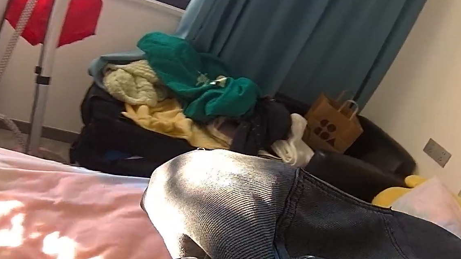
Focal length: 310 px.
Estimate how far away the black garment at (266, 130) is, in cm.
138.2
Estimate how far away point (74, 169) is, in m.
0.463
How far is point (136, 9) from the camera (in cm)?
135.0
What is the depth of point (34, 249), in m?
0.315
